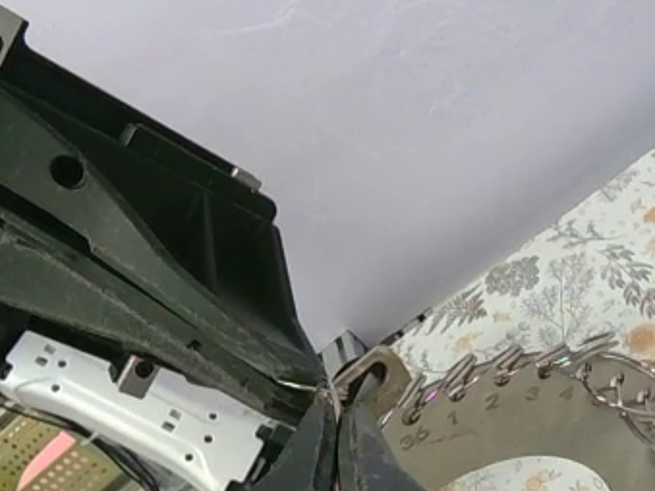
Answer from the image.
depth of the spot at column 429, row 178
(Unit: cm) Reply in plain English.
That's 80.1 cm.
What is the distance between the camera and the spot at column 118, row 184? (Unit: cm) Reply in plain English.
It's about 21.1 cm away.
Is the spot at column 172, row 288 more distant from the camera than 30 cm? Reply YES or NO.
NO
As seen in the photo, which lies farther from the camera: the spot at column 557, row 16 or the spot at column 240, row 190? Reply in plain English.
The spot at column 557, row 16 is further.
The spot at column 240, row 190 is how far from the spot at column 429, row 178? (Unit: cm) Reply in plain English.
Somewhere around 58.7 cm.
